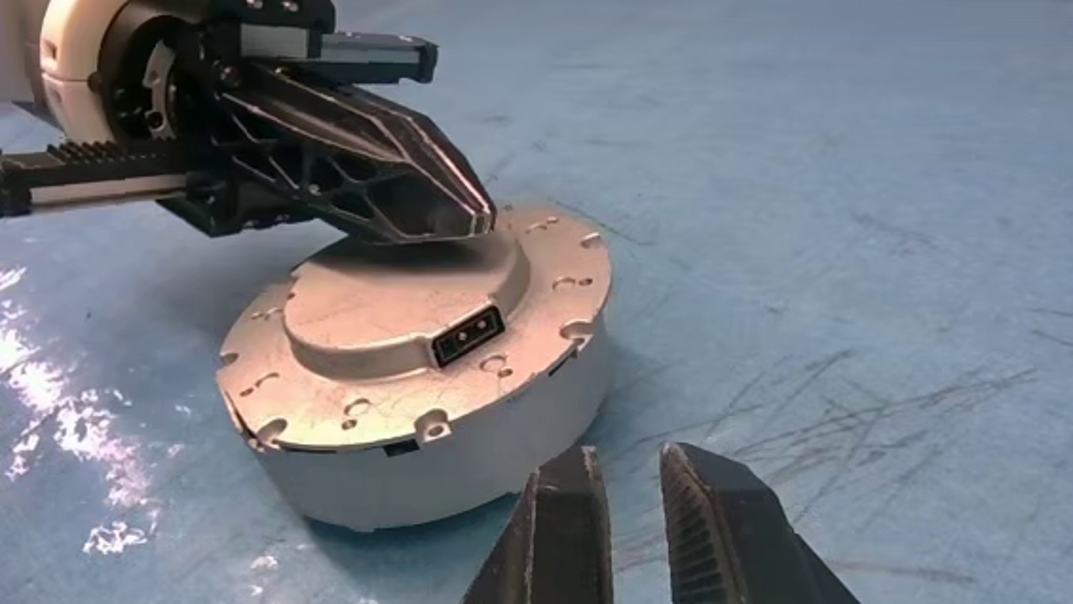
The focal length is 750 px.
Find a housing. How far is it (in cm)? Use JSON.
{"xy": [445, 447], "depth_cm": 15.1}
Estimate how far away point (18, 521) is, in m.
0.202
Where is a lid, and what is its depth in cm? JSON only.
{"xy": [411, 316], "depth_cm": 16.5}
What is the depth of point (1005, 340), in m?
0.183
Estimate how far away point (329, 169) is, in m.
0.175
